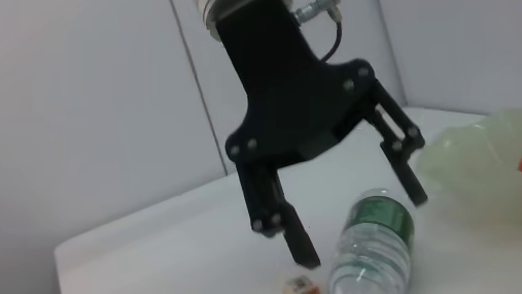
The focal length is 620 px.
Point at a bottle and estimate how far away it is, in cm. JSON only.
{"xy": [372, 270], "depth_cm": 43.4}
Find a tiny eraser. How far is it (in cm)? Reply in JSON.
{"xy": [303, 293], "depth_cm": 50.4}
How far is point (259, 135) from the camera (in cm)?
37.5
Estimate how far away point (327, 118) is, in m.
0.37
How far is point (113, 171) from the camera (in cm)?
91.8
